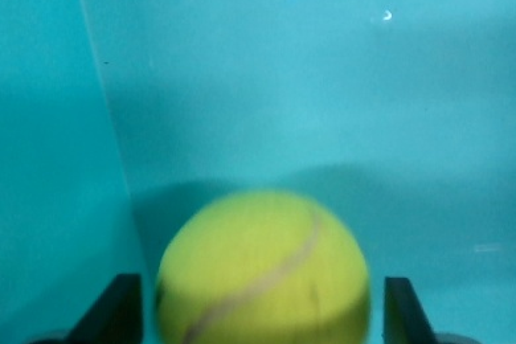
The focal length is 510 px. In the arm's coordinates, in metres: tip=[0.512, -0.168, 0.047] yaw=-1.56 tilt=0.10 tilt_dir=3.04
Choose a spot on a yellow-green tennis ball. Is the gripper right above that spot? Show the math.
Yellow-green tennis ball: at (262, 301)
Where the gripper would land: (265, 296)
Offset right in the image ≈ 0.000 m
Offset up in the image ≈ 0.006 m
Image right, in the arm's axes = (cos(yaw), sin(yaw)) = (cos(-1.56), sin(-1.56)) = (0.011, -1.000)
Image up, in the arm's axes = (-sin(yaw), cos(yaw)) = (1.000, 0.011)
Move = offset right × image right + offset up × image up = 0.000 × (0.011, -1.000) + 0.006 × (1.000, 0.011) = (0.006, 0.000) m
Target = tip + move = (0.512, -0.168) + (0.006, 0.000) = (0.518, -0.168) m
Length of the move = √(0.006² + 0.000²) = 0.006 m
Lined up (within 0.02 m)? 0.006 < 0.02, so yes
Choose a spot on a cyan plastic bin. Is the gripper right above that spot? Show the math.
Cyan plastic bin: at (426, 12)
Where the gripper would land: (265, 296)
Offset right in the image ≈ 0.060 m
Offset up in the image ≈ 0.087 m
Image right, in the arm's axes = (cos(yaw), sin(yaw)) = (cos(-1.56), sin(-1.56)) = (0.011, -1.000)
Image up, in the arm's axes = (-sin(yaw), cos(yaw)) = (1.000, 0.011)
Move = offset right × image right + offset up × image up = 0.060 × (0.011, -1.000) + 0.087 × (1.000, 0.011) = (0.088, -0.059) m
Target = tip + move = (0.512, -0.168) + (0.088, -0.059) = (0.600, -0.227) m
Length of the move = √(0.088² + (-0.059)²) = 0.106 m
Lined up (within 0.02 m)? 0.106 ≥ 0.02, so no
